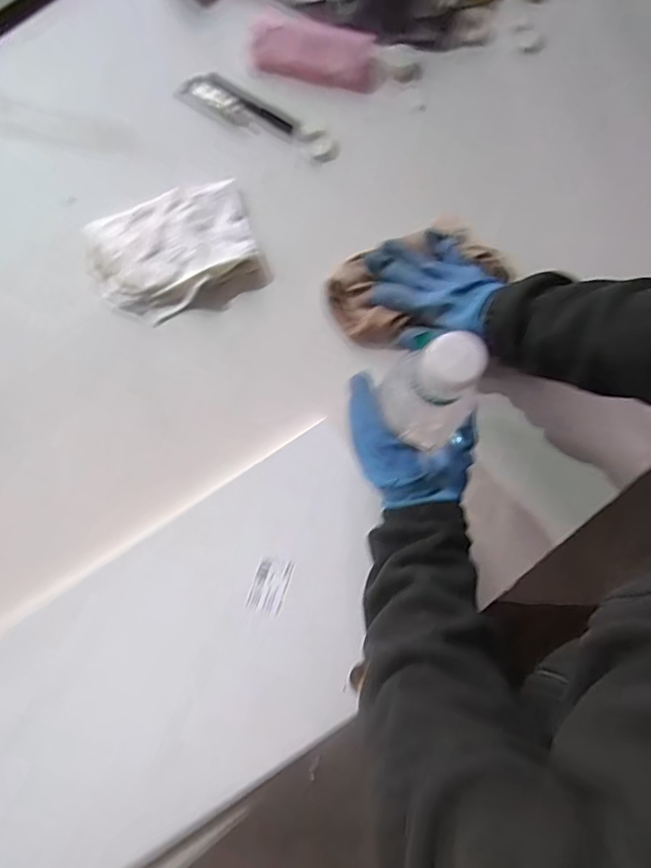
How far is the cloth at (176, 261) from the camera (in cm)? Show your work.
Edge pixels: (97, 282), (251, 224)
True size ≈ 20.1 cm
Apparent size = √((251 - 97)² + (282 - 224)²) = 165 px
Focal length ≈ 510 px
Depth = focal length · true size / apparent size = 510 · 20.1 / 165 = 62.1 cm
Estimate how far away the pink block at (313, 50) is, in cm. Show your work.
Edge pixels: (251, 38), (378, 68)
True size ≈ 17.1 cm
Apparent size = √((378 - 251)² + (68 - 38)²) = 130 px
Depth = focal length · true size / apparent size = 510 · 17.1 / 130 = 67.1 cm
